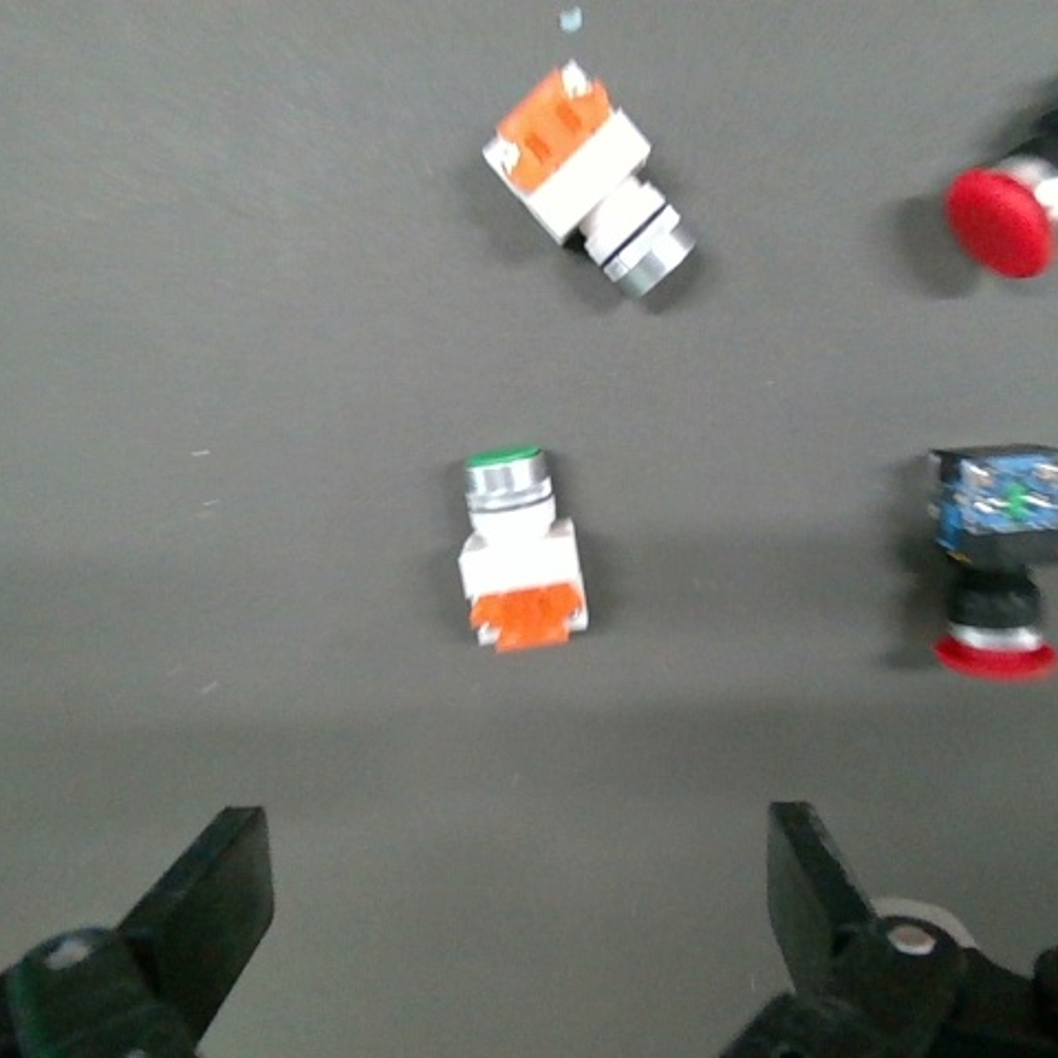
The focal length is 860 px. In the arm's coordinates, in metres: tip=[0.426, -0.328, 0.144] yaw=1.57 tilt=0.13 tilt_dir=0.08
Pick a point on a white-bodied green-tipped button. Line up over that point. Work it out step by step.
White-bodied green-tipped button: at (516, 549)
Where the gripper would land: (539, 650)
Gap right in the image ≈ -0.006 m
Gap up in the image ≈ 0.033 m
Image right, in the arm's axes = (cos(yaw), sin(yaw)) = (cos(1.57), sin(1.57)) = (0.001, 1.000)
Image up, in the arm's axes = (-sin(yaw), cos(yaw)) = (-1.000, 0.001)
Move = gap right · image right + gap up · image up = -0.006 · (0.001, 1.000) + 0.033 · (-1.000, 0.001) = (-0.033, -0.006) m
New position = tip + move = (0.426, -0.328) + (-0.033, -0.006) = (0.393, -0.334) m
Distance to move = √((-0.033)² + (-0.006)²) = 0.034 m
Already lined up (within 0.02 m)? 0.034 ≥ 0.02, so no
